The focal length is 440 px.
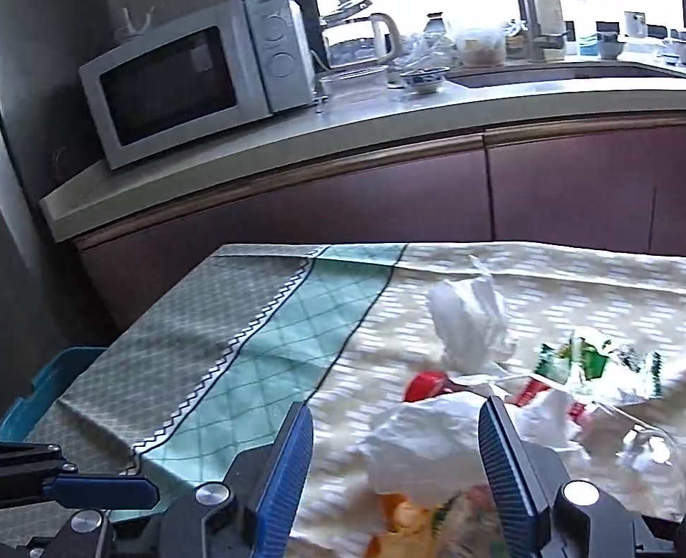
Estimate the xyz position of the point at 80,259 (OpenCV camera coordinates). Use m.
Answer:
(-0.492, -0.043, 0.710)

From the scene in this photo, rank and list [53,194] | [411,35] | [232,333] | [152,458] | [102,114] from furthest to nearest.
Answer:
[411,35] > [102,114] > [53,194] > [232,333] > [152,458]

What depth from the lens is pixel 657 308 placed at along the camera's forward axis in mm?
261

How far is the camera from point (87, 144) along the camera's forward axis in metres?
0.815

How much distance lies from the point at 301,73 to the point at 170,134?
0.280 metres

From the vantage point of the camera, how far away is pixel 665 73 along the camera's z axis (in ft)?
2.676

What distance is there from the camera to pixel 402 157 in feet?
2.088

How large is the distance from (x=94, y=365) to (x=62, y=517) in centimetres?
17.3

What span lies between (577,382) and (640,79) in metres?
0.754

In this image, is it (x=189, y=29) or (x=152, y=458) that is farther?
(x=189, y=29)

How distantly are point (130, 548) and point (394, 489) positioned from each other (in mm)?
121

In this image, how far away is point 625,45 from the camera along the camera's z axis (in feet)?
3.146

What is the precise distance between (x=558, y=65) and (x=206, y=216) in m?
0.948

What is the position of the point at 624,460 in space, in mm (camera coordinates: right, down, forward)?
(120, 78, 149)

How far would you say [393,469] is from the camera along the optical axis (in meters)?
0.163

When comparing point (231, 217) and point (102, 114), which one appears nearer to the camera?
point (231, 217)

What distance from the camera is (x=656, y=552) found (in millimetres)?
53

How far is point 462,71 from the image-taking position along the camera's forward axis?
0.990 m

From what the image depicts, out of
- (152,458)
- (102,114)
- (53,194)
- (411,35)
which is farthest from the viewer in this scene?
(411,35)

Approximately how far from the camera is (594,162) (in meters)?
0.633

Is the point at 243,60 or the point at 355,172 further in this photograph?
the point at 243,60

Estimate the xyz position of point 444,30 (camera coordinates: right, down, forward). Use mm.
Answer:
(249, -667, 1008)

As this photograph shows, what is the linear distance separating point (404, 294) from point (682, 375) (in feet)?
0.726
